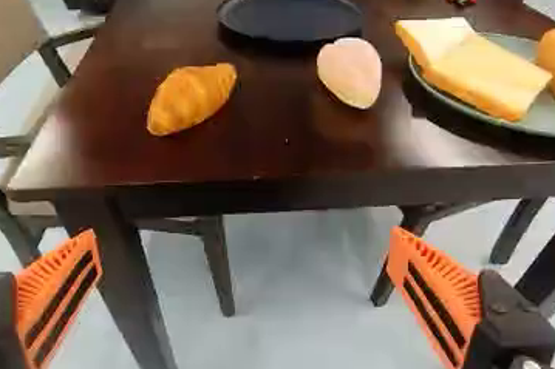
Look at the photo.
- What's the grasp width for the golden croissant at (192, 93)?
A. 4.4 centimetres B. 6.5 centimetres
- B
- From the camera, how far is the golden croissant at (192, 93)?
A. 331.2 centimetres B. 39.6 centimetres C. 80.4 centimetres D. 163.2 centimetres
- B
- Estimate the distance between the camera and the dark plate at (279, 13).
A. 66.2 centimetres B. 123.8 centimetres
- A
